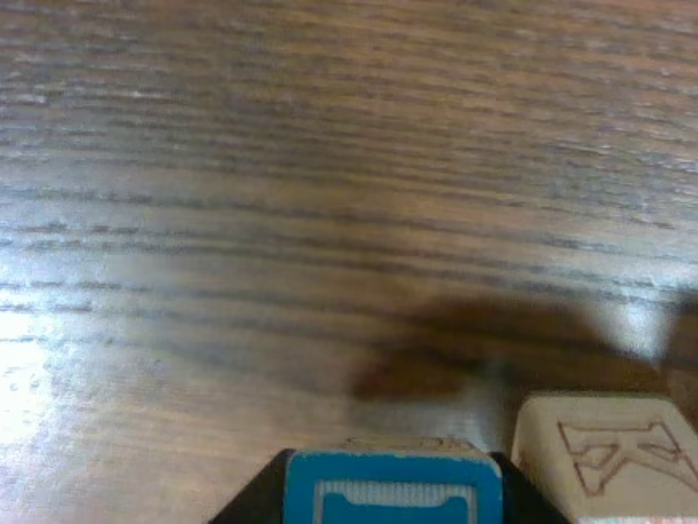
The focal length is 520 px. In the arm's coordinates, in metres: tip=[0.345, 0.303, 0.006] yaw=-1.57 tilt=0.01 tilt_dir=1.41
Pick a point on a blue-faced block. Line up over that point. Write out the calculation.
Blue-faced block: pixel (391, 513)
Spot straight below the gripper: (389, 431)
Error right in the image ≈ 0.000 m
Error up in the image ≈ 0.013 m (as if seen from straight overhead; perspective puts the point's pixel below the landing spot)
Image right, in the arm's axes = (cos(yaw), sin(yaw)) = (cos(-1.57), sin(-1.57)) = (0.001, -1.000)
Image up, in the arm's axes = (-sin(yaw), cos(yaw)) = (1.000, 0.001)
Move = error right * image right + error up * image up = 0.000 * (0.001, -1.000) + 0.013 * (1.000, 0.001) = (0.013, 0.000) m
Target = tip + move = (0.345, 0.303) + (0.013, 0.000) = (0.358, 0.303) m
Length of the move = sqrt(0.013^2 + 0.000^2) = 0.013 m
Lined up before moving (within 0.02 m)? 0.013 < 0.02, so yes
